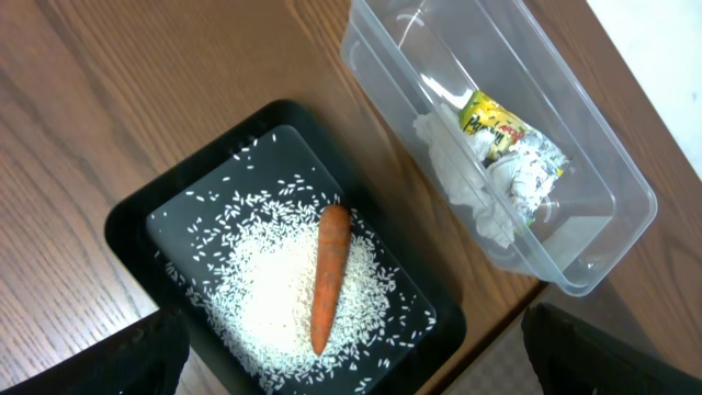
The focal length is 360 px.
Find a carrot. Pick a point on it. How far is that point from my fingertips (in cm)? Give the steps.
Where the fingertips would meet: pixel (349, 324), depth ≈ 9.5 cm
Carrot: pixel (335, 223), depth ≈ 31.2 cm
Ahead = object depth - fingertip depth = 31.2 - 9.5 = 21.7 cm
Right of the fingertips ≈ -1.5 cm
Down from the fingertips ≈ -1.2 cm
Distance = sqrt(ahead^2 + right^2 + down^2) = sqrt(21.7^2 + (-1.5)^2 + (-1.2)^2) = 21.8 cm
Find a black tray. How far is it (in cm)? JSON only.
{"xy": [133, 234], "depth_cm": 29.2}
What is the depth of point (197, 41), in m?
0.329
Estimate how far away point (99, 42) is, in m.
0.309
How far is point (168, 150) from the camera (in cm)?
31.2
